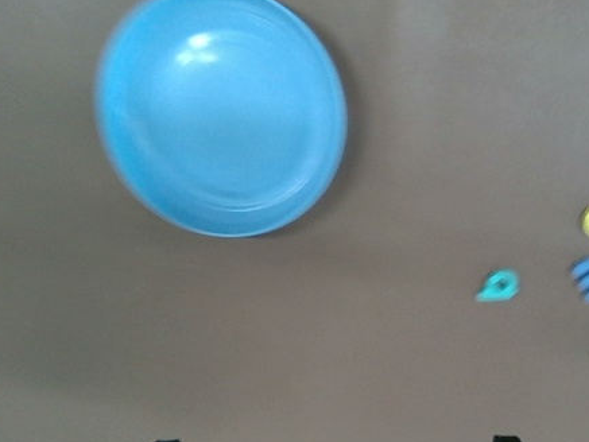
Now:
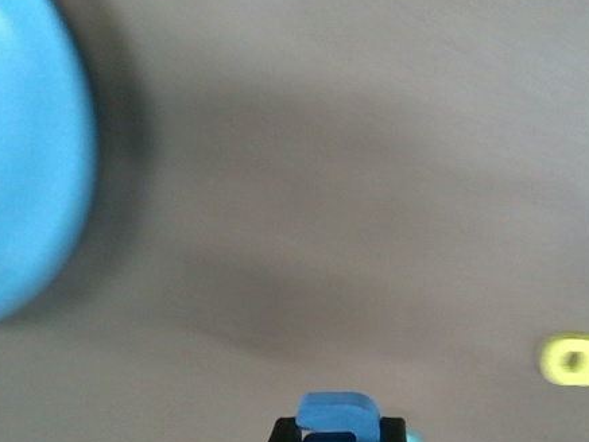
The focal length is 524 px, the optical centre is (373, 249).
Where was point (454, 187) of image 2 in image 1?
[528, 129]
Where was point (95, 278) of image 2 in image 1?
[333, 200]
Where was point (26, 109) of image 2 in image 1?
[302, 111]
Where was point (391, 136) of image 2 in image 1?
[493, 105]
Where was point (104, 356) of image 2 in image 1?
[337, 246]
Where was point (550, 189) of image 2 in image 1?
[579, 124]
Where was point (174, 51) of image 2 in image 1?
[378, 73]
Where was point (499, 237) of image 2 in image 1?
[554, 153]
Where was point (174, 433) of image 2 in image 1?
[376, 289]
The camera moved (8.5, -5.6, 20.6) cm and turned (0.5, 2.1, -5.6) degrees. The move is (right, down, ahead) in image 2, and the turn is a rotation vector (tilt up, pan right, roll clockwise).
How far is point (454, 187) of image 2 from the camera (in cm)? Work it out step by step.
Same point in image 1: (528, 129)
Lens distortion: small
Corrected for the turn = (528, 129) rotated by (-0.5, -2.1, 5.6) degrees = (518, 150)
Shift in x = 518 - 454 = 64 px
Pixels from centre = 518 - 373 = 145 px
Depth = (focal length · move right - pixels from centre · move ahead) / shift = (524 · 8.5 - 145 · 20.6) / 64 = (4454 - 2987) / 64 = 1467 / 64 = 22.9 cm
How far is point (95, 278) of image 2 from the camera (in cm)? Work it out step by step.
Same point in image 1: (333, 200)
Lens distortion: small
Corrected for the turn = (333, 200) rotated by (-0.5, -2.1, 5.6) degrees = (318, 200)
Shift in x = 318 - 95 = 223 px
Pixels from centre = 318 - 373 = -55 px
Depth = (focal length · move right - pixels from centre · move ahead) / shift = (524 · 8.5 - (-55) · 20.6) / 223 = (4454 - (-1133)) / 223 = 5587 / 223 = 25.1 cm
